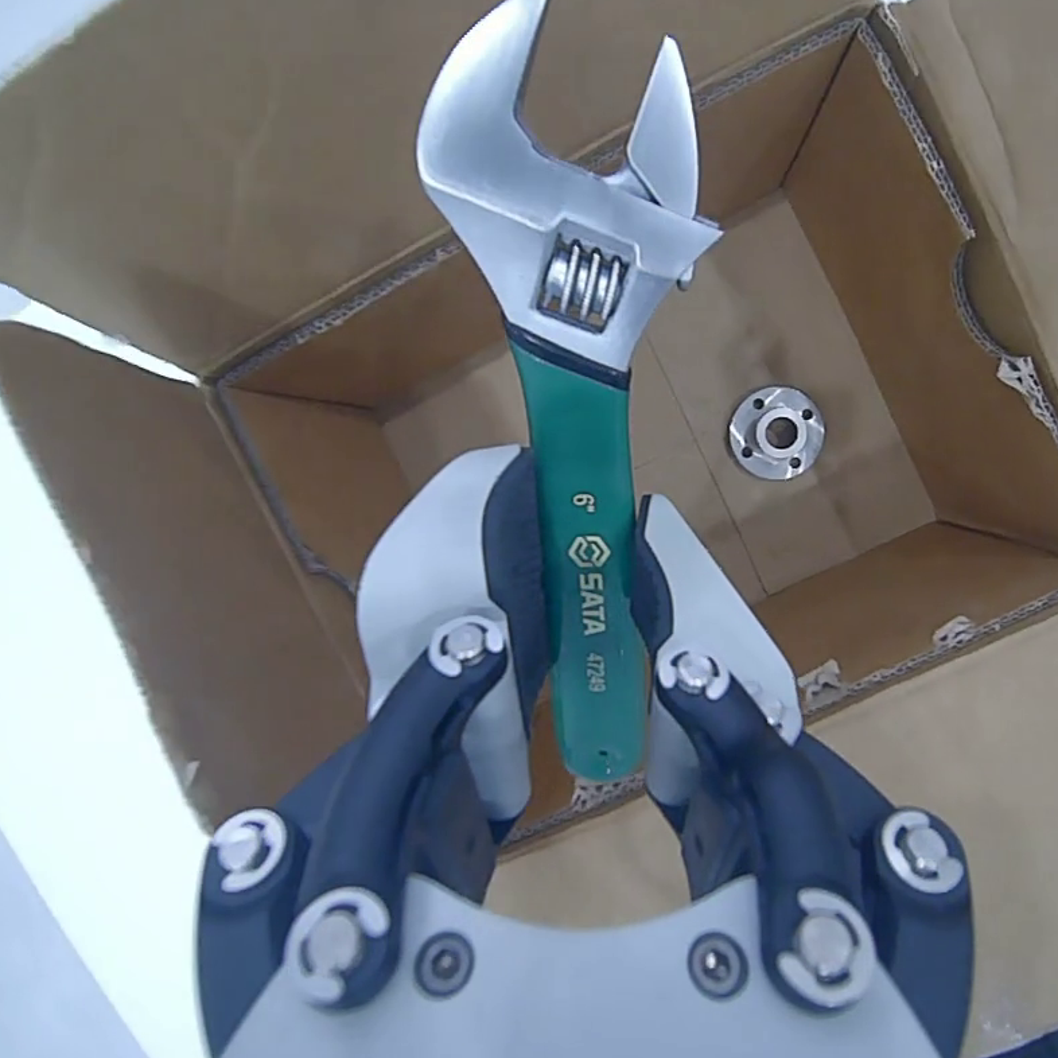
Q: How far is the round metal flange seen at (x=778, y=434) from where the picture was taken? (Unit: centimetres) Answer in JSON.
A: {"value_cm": 39.8}
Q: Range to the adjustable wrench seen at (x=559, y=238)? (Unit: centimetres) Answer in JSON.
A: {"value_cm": 10.0}
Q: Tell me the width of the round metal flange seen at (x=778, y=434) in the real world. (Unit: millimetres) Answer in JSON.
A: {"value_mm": 58}
